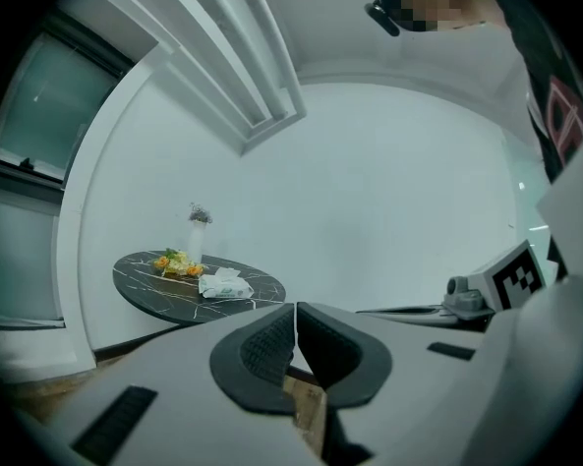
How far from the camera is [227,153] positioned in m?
1.072

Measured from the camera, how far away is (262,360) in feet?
0.206

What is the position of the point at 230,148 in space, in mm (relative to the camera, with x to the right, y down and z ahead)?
(-506, -696, 1087)

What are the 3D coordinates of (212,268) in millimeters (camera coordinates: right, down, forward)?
(-427, 194, 741)

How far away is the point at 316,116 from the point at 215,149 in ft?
2.743

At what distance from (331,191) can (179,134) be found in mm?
1011

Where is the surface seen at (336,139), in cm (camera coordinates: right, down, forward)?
(32.2, -67.8, 93.8)

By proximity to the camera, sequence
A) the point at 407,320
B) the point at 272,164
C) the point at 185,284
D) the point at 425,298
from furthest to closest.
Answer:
the point at 272,164, the point at 425,298, the point at 185,284, the point at 407,320

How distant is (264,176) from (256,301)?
901mm

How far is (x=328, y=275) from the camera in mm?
838

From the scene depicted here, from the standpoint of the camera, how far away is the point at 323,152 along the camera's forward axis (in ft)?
3.136

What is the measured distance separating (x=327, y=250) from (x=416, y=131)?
1.082 metres

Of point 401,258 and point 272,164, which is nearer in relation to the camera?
point 401,258

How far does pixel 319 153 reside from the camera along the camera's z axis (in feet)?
3.176

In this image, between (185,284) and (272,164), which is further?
(272,164)

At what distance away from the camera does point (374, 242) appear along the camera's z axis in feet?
2.562

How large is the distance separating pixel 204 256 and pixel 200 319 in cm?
75.5

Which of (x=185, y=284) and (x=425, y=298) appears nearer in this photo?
(x=185, y=284)

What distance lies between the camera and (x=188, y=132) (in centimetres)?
71.7

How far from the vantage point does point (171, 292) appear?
0.372 metres

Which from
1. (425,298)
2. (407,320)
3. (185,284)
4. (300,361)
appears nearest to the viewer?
(407,320)

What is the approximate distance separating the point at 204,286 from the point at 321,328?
0.481 meters

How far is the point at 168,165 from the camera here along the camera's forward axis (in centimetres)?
67.4
